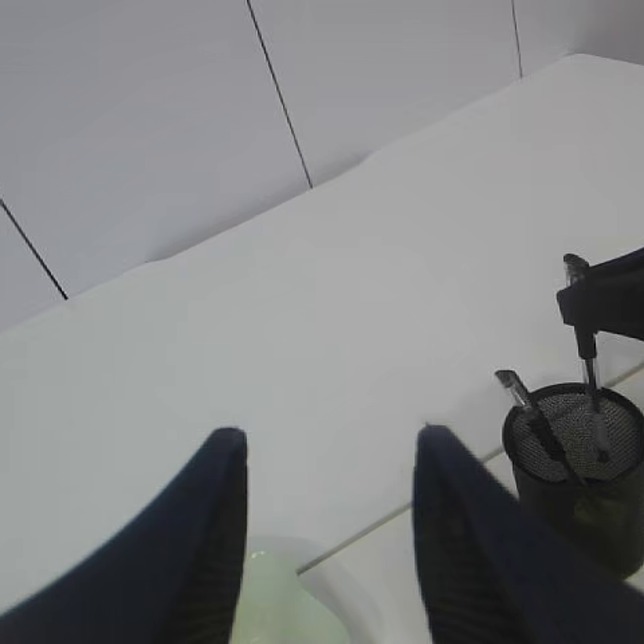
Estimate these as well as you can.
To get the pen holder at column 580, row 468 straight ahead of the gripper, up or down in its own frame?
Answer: For pointing at the pen holder at column 580, row 468, the required vertical shift in the end effector's frame is down.
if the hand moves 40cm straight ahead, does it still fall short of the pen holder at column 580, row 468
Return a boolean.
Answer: False
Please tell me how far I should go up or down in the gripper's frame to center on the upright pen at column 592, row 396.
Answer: The up/down offset of the upright pen at column 592, row 396 from the tool axis, in the gripper's frame, is 13.5cm down.
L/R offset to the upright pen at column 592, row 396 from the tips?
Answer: 17.0cm right to line up with the upright pen at column 592, row 396.
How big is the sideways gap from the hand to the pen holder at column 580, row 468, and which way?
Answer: That's 16.5cm right.
